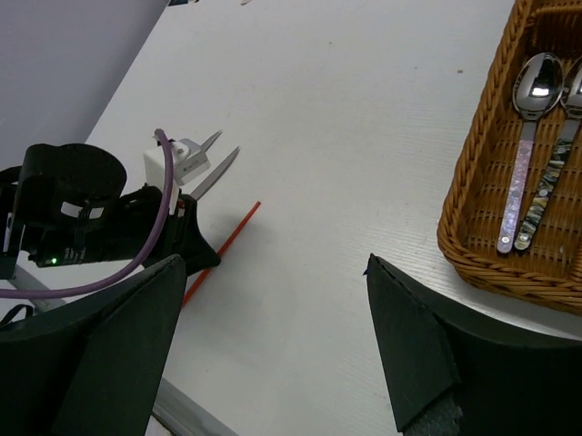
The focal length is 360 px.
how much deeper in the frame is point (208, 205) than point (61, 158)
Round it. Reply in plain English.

Behind point (61, 158), at a greater camera distance, sits point (208, 205), by 25 cm.

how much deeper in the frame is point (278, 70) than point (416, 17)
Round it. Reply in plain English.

Behind point (416, 17), at a greater camera distance, sits point (278, 70), by 8 cm.

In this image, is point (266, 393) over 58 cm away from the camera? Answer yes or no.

no

